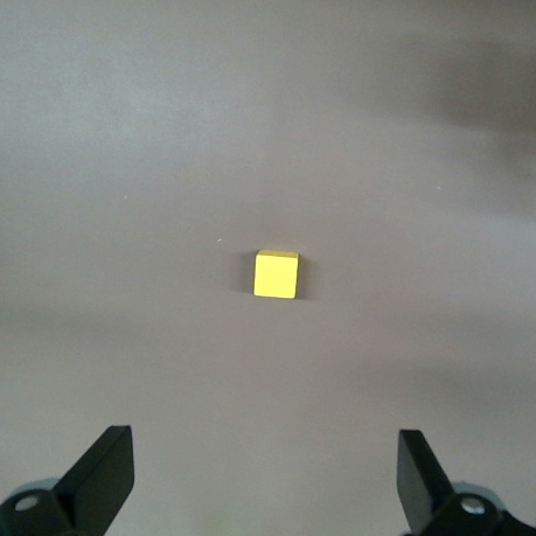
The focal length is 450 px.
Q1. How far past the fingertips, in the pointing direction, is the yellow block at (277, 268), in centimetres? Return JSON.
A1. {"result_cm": 38.5}

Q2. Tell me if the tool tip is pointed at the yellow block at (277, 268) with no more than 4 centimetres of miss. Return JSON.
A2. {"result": true}

